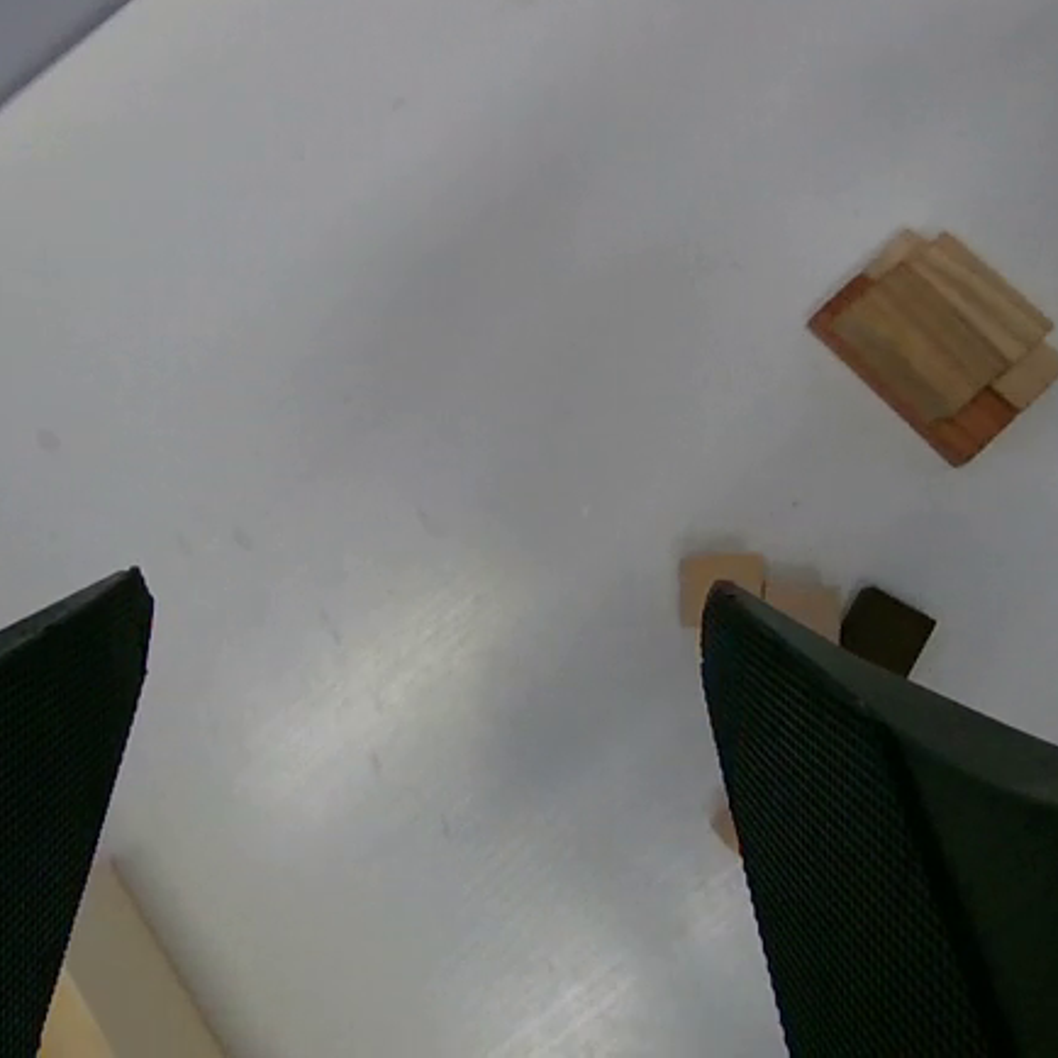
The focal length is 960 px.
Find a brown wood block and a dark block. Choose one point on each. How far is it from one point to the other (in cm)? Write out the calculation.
Brown wood block: at (1022, 386), depth ≈ 39.7 cm
Dark block: at (886, 630), depth ≈ 38.8 cm
Offset in the image plane ≈ 11.8 cm
Depth offset = 39.7 − 38.8 = 0.9 cm
Straight-line distance = √(offset in the image plane² + depth offset²) = √(11.8² + 0.9²) = 11.8 cm
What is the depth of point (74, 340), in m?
0.47
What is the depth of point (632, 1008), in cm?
38.9
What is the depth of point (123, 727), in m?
0.14
